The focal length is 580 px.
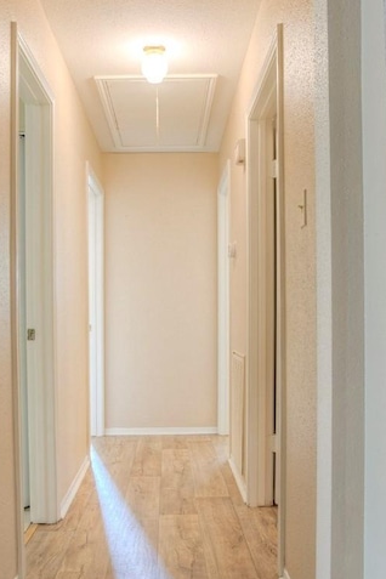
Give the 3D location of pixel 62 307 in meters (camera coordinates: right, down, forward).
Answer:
(-0.70, 0.11, 3.06)

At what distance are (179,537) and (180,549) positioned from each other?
139 millimetres

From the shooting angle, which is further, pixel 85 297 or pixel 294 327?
pixel 85 297

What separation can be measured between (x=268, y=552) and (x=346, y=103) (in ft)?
6.28

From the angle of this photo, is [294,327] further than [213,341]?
No

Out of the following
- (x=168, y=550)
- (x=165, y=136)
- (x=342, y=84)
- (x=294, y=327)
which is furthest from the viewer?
(x=165, y=136)

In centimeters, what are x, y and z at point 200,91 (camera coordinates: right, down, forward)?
(4, -121, 375)

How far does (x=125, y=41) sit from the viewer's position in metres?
3.06

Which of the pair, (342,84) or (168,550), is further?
(168,550)

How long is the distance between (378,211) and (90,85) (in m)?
2.78

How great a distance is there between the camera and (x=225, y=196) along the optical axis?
185 inches

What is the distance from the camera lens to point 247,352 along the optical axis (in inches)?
120

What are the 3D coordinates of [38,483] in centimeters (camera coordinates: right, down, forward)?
(-76, 96, 272)

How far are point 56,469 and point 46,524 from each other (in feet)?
0.94

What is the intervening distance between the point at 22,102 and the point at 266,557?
7.74 feet

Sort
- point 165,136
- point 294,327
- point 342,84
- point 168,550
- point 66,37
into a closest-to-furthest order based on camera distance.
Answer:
point 342,84 → point 294,327 → point 168,550 → point 66,37 → point 165,136

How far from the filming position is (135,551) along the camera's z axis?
2.48 m

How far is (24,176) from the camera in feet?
9.11

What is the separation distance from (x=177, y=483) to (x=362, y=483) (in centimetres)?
241

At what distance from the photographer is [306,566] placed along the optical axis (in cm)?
178

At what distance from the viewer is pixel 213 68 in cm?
341

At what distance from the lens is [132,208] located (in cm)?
509
